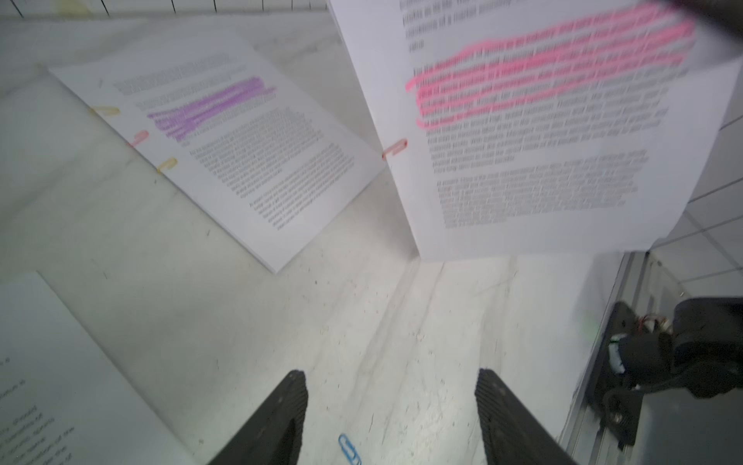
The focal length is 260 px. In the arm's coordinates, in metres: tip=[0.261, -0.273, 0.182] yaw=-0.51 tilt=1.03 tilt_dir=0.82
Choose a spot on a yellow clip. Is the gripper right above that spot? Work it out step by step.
Yellow clip: pixel (106, 110)
Going straight down, the gripper lands at: (315, 387)
Offset right in the image ≈ -0.242 m
Offset up in the image ≈ 0.234 m
Image right, in the arm's axes = (cos(yaw), sin(yaw)) = (cos(-0.51), sin(-0.51)) = (0.873, -0.488)
Image up, in the arm's axes = (-sin(yaw), cos(yaw)) = (0.488, 0.873)
Move = offset right × image right + offset up × image up = -0.242 × (0.873, -0.488) + 0.234 × (0.488, 0.873) = (-0.097, 0.322) m
Goal = tip + move = (0.261, -0.273) + (-0.097, 0.322) = (0.164, 0.049) m
Length of the move = √((-0.097)² + 0.322²) = 0.336 m
Lined up (within 0.02 m)? 0.336 ≥ 0.02, so no
